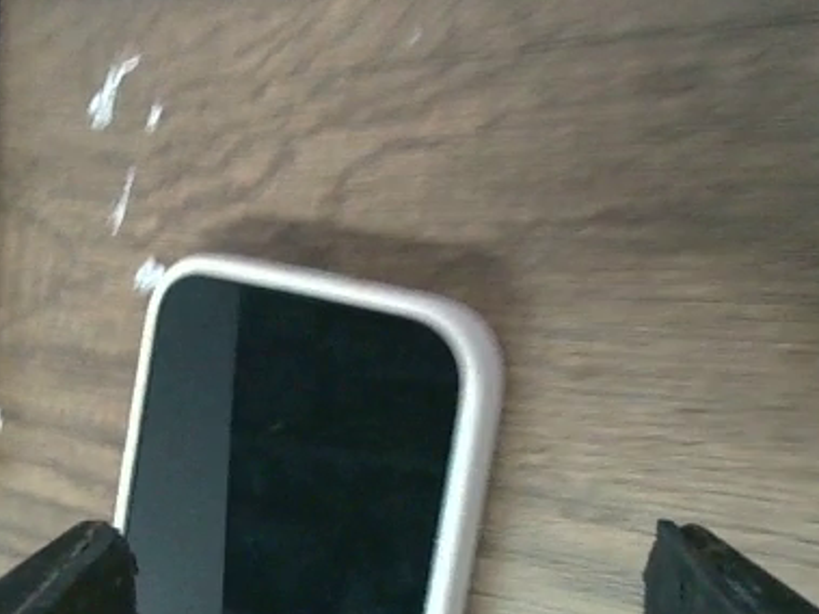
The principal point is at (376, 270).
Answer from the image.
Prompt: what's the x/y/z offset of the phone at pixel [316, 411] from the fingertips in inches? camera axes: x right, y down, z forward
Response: (-0.5, -0.3, 2.3)

